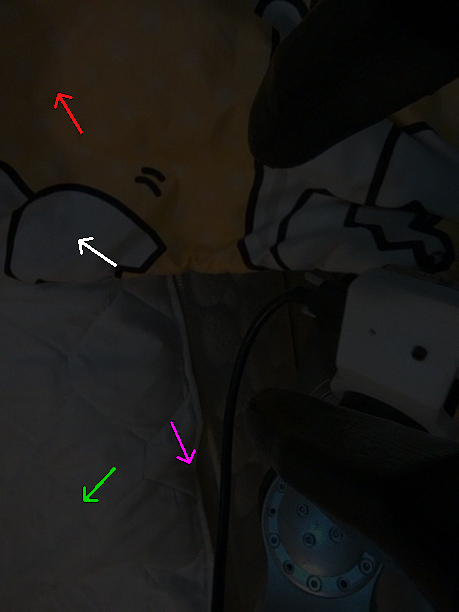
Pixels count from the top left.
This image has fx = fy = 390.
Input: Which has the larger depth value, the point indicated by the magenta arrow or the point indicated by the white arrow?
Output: the point indicated by the magenta arrow
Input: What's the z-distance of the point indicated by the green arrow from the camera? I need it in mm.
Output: 386 millimeters
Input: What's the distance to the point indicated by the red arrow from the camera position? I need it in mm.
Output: 238 millimeters
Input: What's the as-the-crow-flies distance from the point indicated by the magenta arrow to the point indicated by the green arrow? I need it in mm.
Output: 113 millimeters
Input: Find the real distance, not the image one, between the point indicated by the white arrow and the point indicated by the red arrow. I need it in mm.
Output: 95 millimeters
